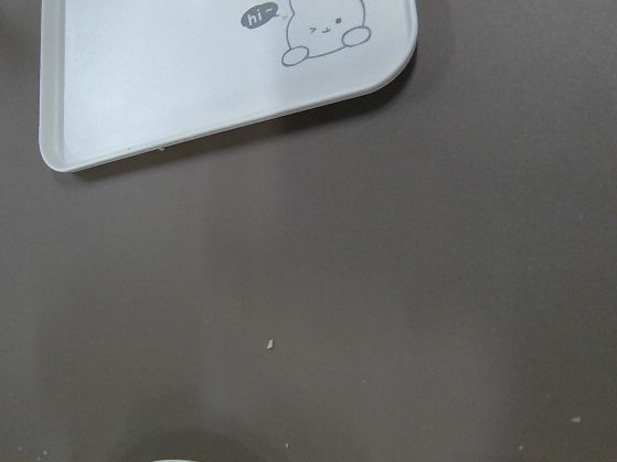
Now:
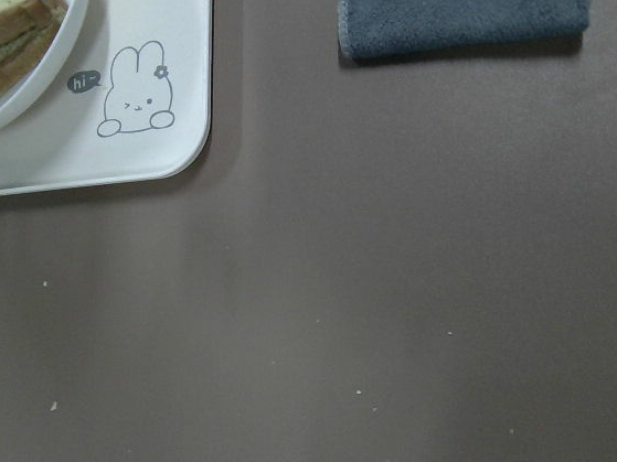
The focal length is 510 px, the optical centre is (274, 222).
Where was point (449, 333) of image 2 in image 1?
out of view
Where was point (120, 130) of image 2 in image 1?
[309, 56]
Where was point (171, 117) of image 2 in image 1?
[367, 31]
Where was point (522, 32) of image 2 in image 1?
out of view
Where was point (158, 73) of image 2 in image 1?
out of view
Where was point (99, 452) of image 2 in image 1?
[330, 386]
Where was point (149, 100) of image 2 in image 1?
[338, 20]
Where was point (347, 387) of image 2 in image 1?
out of view
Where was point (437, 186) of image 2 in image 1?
out of view
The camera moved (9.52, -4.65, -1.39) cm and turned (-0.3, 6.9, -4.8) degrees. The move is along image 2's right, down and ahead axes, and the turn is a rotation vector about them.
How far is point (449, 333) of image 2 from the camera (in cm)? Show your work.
Same point in image 1: out of view, so can't triangulate
Depth ~ 25.5 cm
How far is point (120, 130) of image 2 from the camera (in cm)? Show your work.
Same point in image 1: (309, 56)
Lens distortion: small
Without the rotation = (309, 56) rotated by (0.3, -6.9, 4.8) degrees = (261, 54)
Disparity in x = 261 - 120 = 141 px
Pixels from centre = 261 - 274 = -13 px
Depth = (focal length * move right - pixels from centre * move ahead) / disparity = (510 * 9.52 - (-13) * (-1.39)) / 141 = (4855.2 - 18.07) / 141 = 4837.13 / 141 = 34.3 cm
